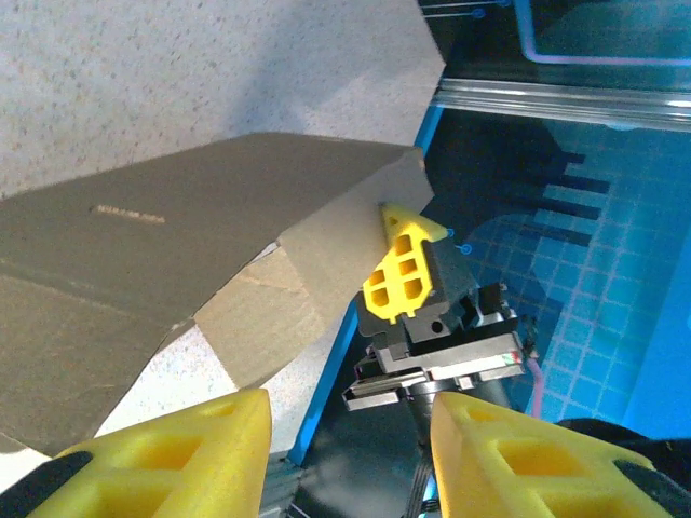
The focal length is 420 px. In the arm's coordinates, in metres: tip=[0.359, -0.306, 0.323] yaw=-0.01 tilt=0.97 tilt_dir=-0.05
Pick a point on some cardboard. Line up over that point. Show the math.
Cardboard: pixel (116, 256)
Going straight down, the gripper lands at: (150, 300)
Error right in the image ≈ 0.010 m (as if seen from straight overhead; perspective puts the point's pixel left of the landing spot)
Error up in the image ≈ 0.000 m
Image right, in the arm's axes = (cos(yaw), sin(yaw)) = (cos(-0.01), sin(-0.01)) = (1.000, -0.010)
Image up, in the arm's axes = (-sin(yaw), cos(yaw)) = (0.010, 1.000)
Move = error right × image right + error up × image up = 0.010 × (1.000, -0.010) + 0.000 × (0.010, 1.000) = (0.010, 0.000) m
New position = tip + move = (0.359, -0.306) + (0.010, 0.000) = (0.369, -0.306) m
Length of the move = √(0.010² + 0.000²) = 0.010 m
Already lined up (within 0.02 m)? 0.010 < 0.02, so yes
